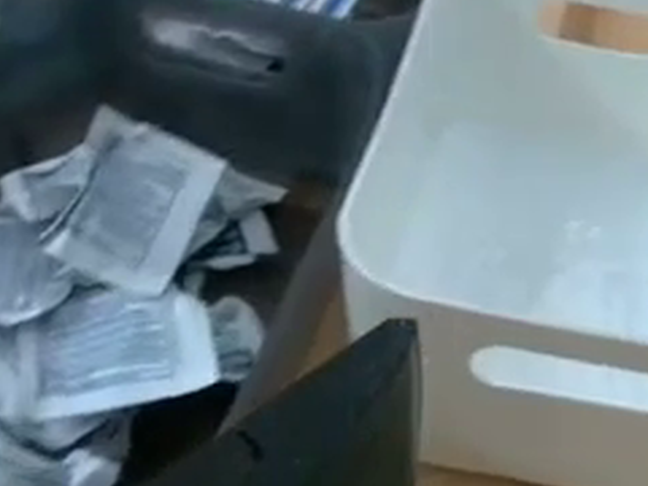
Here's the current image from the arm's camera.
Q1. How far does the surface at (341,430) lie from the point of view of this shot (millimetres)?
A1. About 77 mm.

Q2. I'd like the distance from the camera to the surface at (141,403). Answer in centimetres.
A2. About 27.3 cm.

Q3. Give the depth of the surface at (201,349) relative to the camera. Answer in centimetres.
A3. About 26.4 cm.

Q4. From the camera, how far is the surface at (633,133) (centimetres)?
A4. About 38.0 cm.

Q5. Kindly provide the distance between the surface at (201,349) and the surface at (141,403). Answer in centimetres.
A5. About 2.6 cm.

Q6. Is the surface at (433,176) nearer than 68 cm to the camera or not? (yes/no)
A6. Yes.

